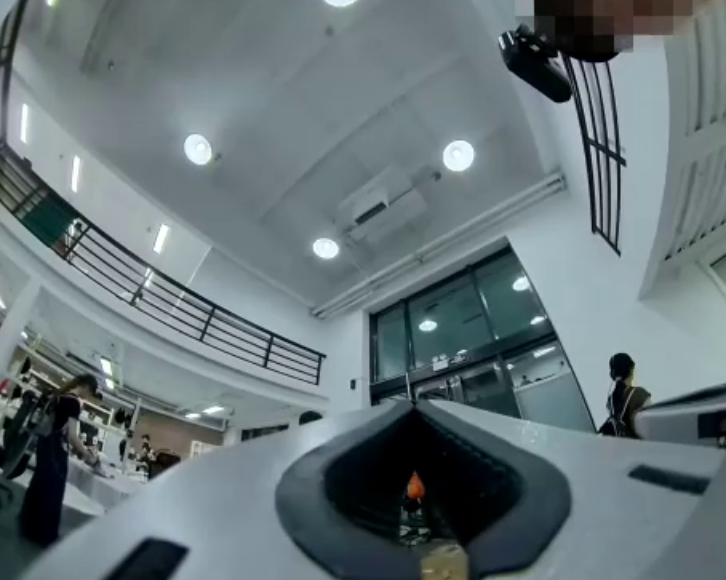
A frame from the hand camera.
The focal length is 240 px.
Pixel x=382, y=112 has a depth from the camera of 4252 mm.
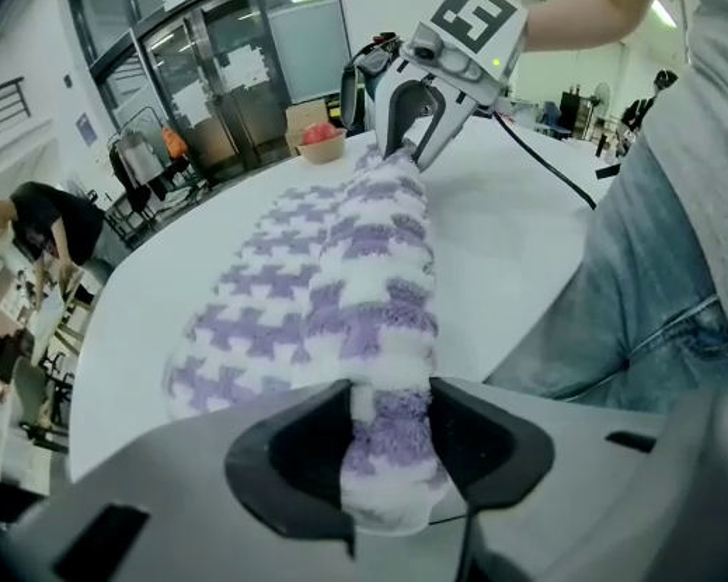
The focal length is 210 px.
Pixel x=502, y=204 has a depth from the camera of 309 mm.
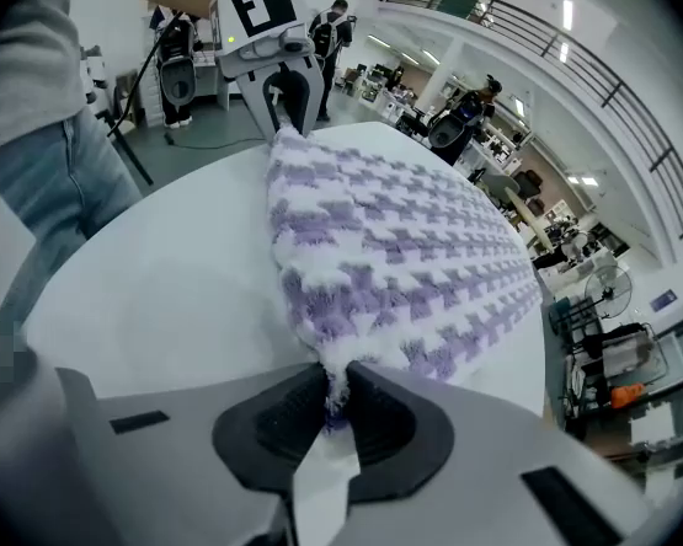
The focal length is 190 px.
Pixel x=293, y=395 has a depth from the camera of 76 mm.
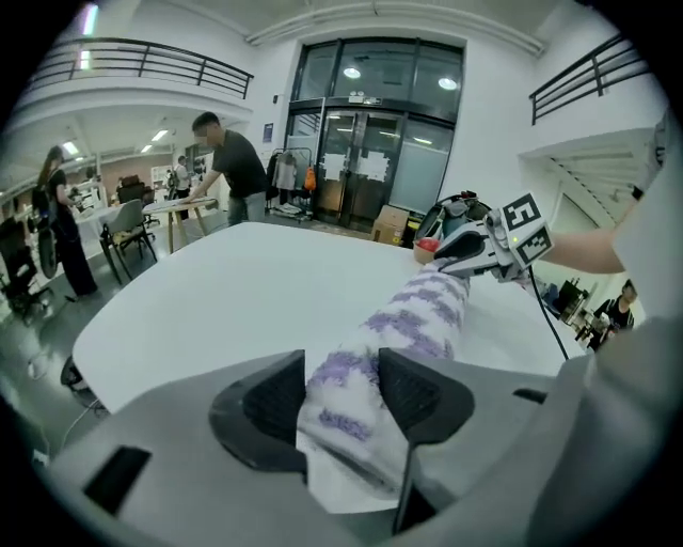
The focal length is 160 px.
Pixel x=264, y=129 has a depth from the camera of 4264 mm.
